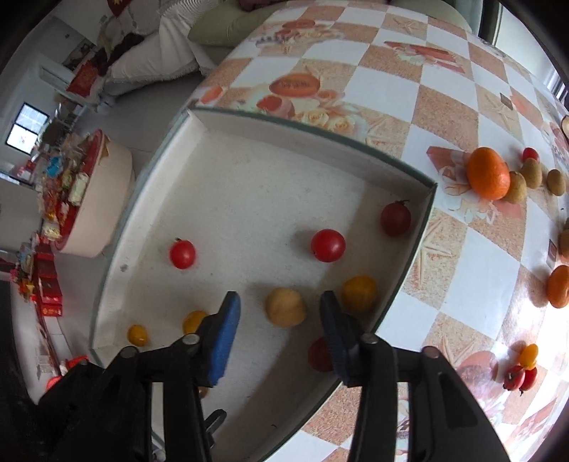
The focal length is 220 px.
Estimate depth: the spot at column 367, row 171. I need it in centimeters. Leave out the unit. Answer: 12.6
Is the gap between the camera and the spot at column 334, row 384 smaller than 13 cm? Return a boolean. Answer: True
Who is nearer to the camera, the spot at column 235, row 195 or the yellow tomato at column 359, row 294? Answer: yellow tomato at column 359, row 294
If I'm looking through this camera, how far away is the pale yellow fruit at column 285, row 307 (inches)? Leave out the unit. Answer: 4.6
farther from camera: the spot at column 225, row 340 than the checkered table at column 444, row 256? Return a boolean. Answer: False
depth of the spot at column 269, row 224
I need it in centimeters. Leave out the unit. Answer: 15.2
